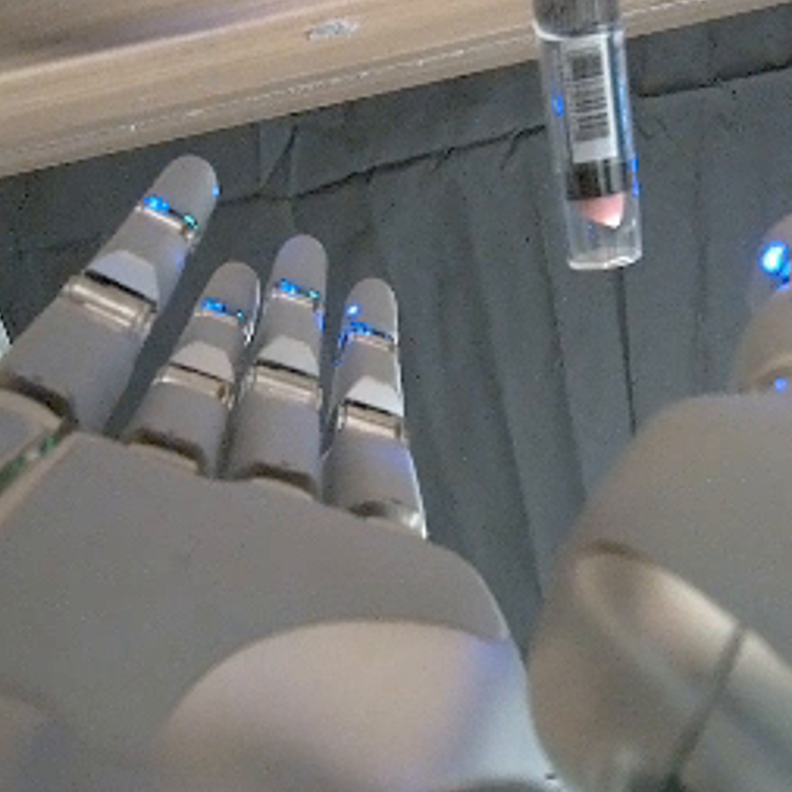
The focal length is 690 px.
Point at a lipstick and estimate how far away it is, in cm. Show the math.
Pixel: (583, 79)
Edge pixels: (542, 92), (626, 81)
Apparent size = √((626 − 542)² + (92 − 81)²) = 85 px
True size ≈ 1.8 cm
Distance = focal length × true size ÷ apparent size = 690 × 1.8 ÷ 85 = 14.6 cm
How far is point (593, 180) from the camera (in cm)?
15.9
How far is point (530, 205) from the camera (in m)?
0.829
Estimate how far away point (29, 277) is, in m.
0.857
